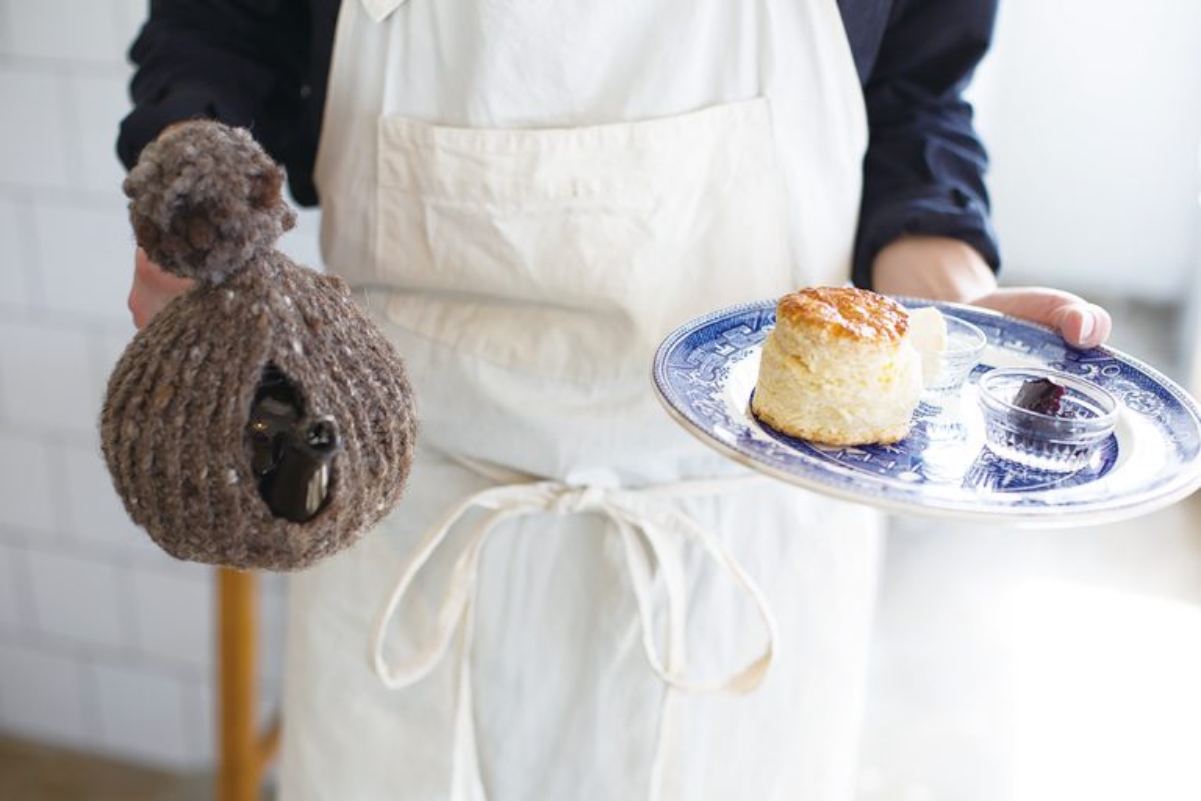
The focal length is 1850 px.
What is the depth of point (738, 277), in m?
1.069
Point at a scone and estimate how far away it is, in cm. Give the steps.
Location: (838, 368)
Edges: (762, 357), (920, 382)
Size in the image = √((920 - 762)² + (382 - 357)²) = 160 px
Actual size ≈ 8.4 cm
Depth = focal length × actual size / size in the image = 1850 × 8.4 / 160 = 97.1 cm
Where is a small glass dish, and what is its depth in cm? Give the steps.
Location: (1042, 429)
Edges: (981, 409), (1112, 432)
Size in the image = √((1112 - 981)² + (432 - 409)²) = 133 px
Actual size ≈ 6.8 cm
Depth = focal length × actual size / size in the image = 1850 × 6.8 / 133 = 94.6 cm
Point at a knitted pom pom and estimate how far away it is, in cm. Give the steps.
Location: (207, 201)
Edges: (138, 158), (274, 243)
Size in the image = √((274 - 138)² + (243 - 158)²) = 160 px
Actual size ≈ 6.7 cm
Depth = focal length × actual size / size in the image = 1850 × 6.7 / 160 = 77.5 cm
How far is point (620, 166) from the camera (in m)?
1.032
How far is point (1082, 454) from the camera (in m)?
0.936
